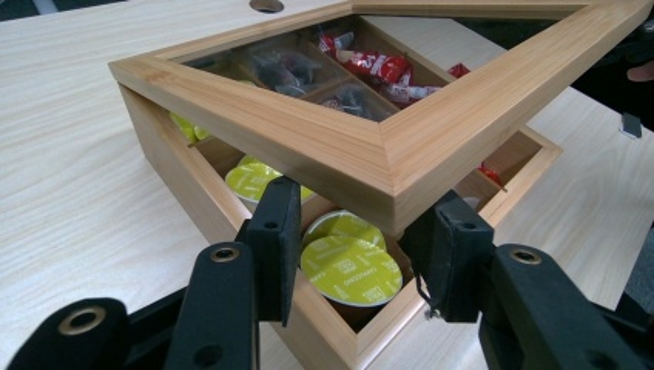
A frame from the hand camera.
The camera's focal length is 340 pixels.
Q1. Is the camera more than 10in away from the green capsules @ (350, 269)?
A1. No

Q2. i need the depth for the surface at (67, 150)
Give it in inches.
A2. 11in

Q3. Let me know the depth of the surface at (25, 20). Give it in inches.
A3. 14in

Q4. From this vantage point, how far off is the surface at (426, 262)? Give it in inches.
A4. 4in

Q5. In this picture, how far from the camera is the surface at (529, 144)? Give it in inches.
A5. 10in

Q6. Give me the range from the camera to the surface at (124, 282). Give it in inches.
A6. 8in

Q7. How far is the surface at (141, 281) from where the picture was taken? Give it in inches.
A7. 8in

